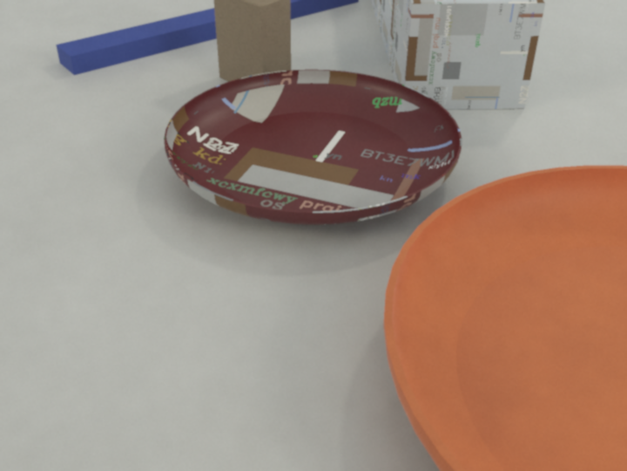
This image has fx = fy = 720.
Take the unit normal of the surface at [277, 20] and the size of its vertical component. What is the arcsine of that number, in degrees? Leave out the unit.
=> 0
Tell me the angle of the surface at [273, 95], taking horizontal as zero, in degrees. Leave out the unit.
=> 32
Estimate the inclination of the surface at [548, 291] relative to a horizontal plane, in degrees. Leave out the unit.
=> 0
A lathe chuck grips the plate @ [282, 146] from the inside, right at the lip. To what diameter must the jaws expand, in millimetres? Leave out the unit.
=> 163
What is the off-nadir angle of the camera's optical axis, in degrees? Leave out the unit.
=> 54
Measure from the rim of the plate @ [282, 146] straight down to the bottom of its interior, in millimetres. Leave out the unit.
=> 19
